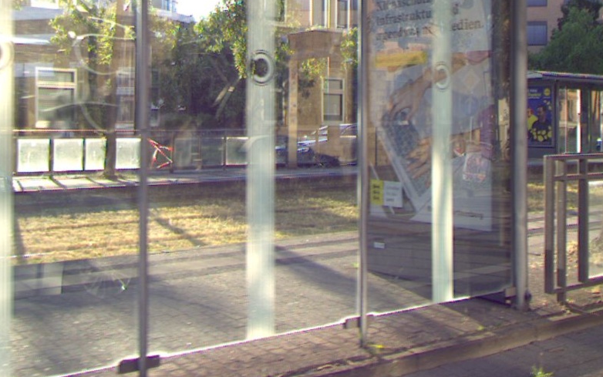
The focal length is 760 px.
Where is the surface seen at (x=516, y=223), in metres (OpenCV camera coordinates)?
(1.36, 0.21, 5.01)

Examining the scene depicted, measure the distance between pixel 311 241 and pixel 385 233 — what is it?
4.06 ft

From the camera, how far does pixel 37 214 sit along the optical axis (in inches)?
426

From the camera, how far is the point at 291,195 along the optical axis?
13958 millimetres

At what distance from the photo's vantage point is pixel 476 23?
5.07 m

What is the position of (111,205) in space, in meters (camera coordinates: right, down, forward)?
(-2.99, 0.26, 11.82)

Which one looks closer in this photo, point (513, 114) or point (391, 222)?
point (513, 114)

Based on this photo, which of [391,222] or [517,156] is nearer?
[517,156]

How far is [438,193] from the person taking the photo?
4.58 metres

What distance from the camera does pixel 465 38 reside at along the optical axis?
5165 mm

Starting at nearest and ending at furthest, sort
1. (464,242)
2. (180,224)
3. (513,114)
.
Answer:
(513,114) → (464,242) → (180,224)

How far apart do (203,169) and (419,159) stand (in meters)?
11.5

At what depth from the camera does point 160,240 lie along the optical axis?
8.85 meters

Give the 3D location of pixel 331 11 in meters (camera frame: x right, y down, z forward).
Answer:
(0.79, -4.42, 19.58)

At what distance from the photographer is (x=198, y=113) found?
4332 centimetres

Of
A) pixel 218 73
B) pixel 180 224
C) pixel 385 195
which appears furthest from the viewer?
pixel 218 73

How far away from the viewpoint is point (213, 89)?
4319cm

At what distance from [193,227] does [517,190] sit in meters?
5.66

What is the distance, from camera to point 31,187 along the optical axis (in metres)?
12.2

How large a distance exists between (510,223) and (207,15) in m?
27.0

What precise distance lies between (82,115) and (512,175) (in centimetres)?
3661

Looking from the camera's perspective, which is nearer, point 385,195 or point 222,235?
point 385,195

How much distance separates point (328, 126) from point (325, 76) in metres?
1.25
